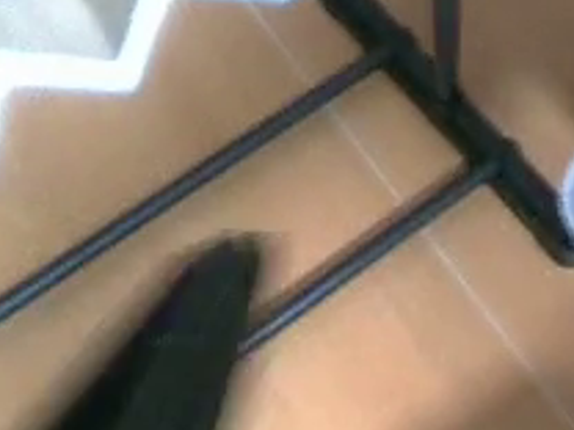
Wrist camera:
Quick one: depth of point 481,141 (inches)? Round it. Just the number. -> 33
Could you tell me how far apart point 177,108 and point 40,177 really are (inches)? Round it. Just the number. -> 6
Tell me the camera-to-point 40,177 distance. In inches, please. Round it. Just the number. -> 38
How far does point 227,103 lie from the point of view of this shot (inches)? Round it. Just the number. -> 38
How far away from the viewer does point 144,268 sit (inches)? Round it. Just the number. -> 35
